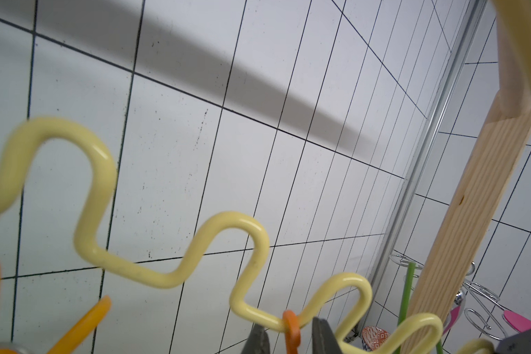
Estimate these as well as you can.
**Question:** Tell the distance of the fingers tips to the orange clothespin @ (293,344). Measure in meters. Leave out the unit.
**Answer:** 0.009

